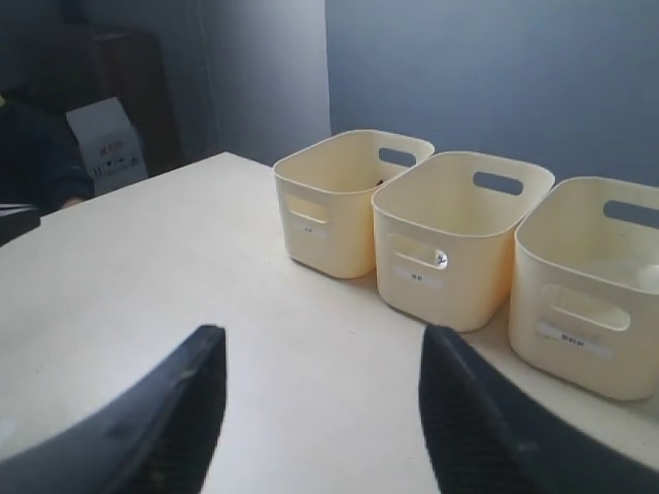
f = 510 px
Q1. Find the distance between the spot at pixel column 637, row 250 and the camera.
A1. About 67.0 centimetres

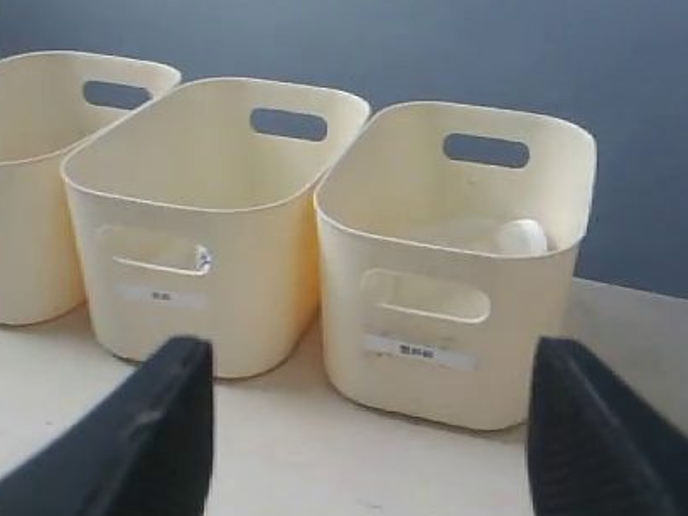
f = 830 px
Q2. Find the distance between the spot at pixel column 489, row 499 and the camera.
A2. About 51.2 centimetres

